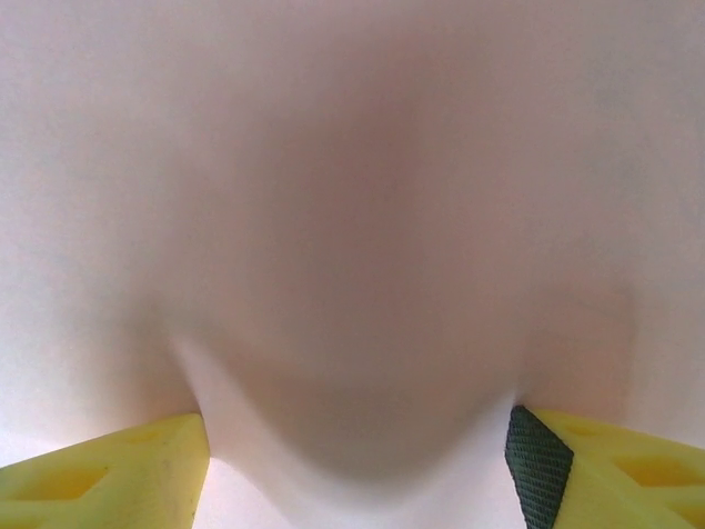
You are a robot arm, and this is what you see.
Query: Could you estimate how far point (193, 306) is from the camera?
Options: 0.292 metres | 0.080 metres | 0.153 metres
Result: 0.080 metres
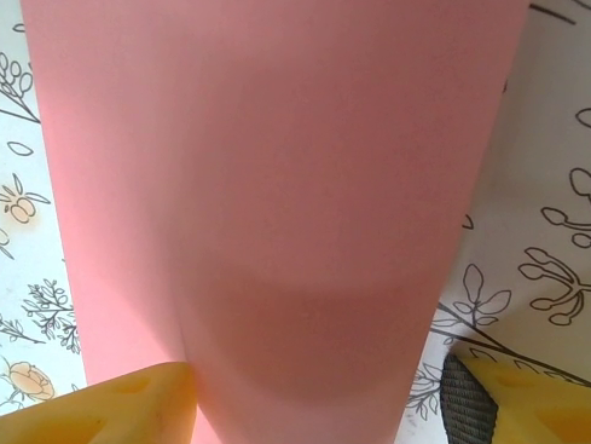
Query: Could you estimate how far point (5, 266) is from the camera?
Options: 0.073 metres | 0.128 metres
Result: 0.128 metres
